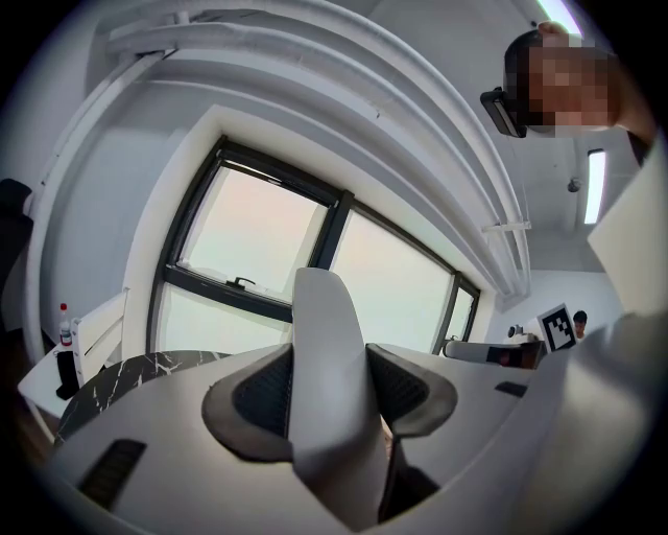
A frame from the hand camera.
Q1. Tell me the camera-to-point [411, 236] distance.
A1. roughly 52.3 inches

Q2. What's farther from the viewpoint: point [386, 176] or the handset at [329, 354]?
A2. point [386, 176]

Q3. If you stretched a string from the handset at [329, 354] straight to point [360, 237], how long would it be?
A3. roughly 45.8 inches

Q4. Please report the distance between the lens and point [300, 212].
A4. roughly 39.7 inches

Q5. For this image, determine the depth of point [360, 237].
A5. roughly 47.0 inches

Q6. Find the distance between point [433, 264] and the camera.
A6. roughly 60.5 inches

